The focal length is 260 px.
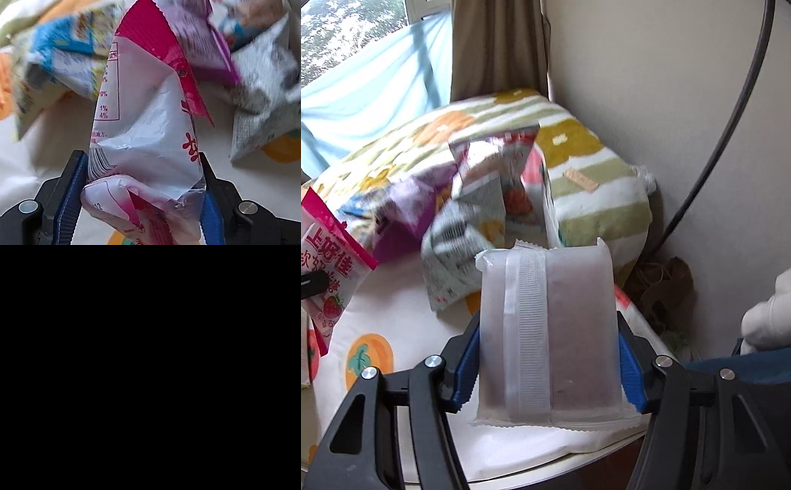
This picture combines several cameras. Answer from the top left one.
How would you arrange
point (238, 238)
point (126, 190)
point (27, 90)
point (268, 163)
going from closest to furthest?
point (238, 238)
point (126, 190)
point (27, 90)
point (268, 163)

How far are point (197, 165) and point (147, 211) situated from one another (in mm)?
28

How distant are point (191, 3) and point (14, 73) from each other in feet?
0.610

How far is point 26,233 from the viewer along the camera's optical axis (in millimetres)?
67

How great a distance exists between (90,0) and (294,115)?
1.874 ft

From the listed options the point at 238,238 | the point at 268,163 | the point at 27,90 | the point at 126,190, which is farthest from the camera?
the point at 268,163

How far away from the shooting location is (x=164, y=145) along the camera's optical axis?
0.104 meters

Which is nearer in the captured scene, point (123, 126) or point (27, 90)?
point (123, 126)

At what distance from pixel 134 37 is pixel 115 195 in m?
0.065

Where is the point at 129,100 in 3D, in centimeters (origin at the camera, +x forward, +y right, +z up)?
(11.1, -0.9, 0.9)

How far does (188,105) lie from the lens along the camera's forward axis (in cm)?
11.2

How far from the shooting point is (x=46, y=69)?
0.686ft

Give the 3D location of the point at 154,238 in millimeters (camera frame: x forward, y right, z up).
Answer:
(110, 2, -53)

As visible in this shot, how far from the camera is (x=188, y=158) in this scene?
104 millimetres

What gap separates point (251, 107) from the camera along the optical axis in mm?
234

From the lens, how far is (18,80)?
0.684 feet

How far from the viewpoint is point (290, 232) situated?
0.072 meters

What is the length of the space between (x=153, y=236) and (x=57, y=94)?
176 mm

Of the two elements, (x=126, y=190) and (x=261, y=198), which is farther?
(x=261, y=198)

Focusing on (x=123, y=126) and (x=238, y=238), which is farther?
(x=123, y=126)

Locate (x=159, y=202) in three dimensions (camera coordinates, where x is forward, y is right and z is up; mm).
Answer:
(100, 4, -32)

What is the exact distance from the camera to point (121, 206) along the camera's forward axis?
9.7 cm

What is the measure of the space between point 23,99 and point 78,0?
492 millimetres
